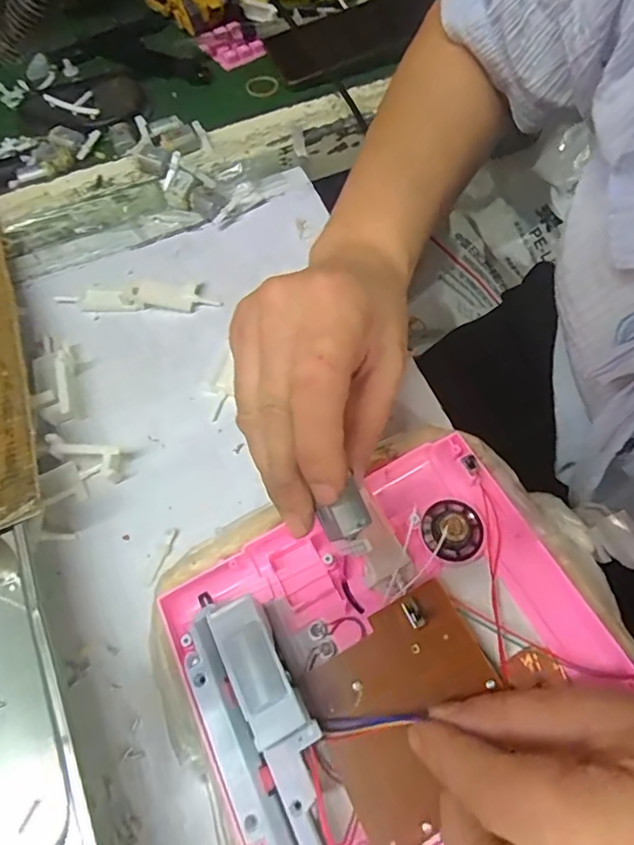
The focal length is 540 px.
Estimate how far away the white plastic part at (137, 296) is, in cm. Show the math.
Opposite edges: (54, 300), (219, 302)
Actual size ≈ 11.5 cm
Size in the image = √((219 - 54)² + (302 - 300)²) = 165 px
Distance from the camera = focal length · actual size / size in the image = 540 · 11.5 / 165 = 37.6 cm
